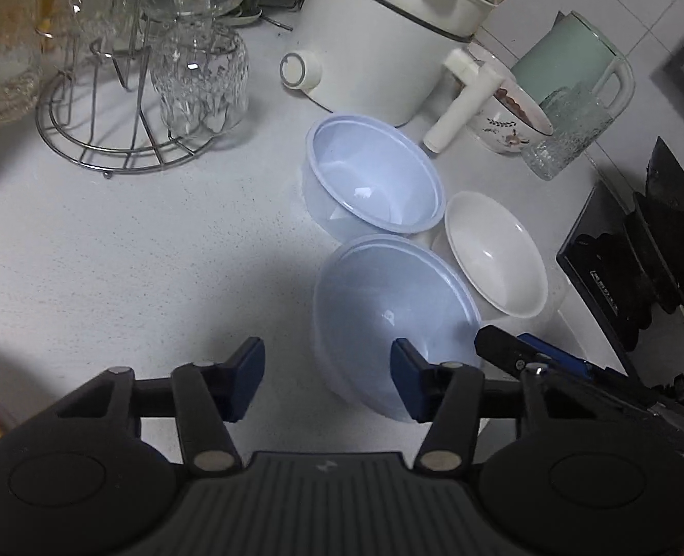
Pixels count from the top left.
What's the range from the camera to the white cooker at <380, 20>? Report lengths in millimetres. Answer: 269 mm
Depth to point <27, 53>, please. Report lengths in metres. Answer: 0.174 m
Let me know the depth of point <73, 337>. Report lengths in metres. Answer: 0.173 m
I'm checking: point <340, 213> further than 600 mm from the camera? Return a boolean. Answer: false
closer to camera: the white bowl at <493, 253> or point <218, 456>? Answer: point <218, 456>
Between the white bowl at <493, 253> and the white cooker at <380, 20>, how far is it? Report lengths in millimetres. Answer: 233 mm
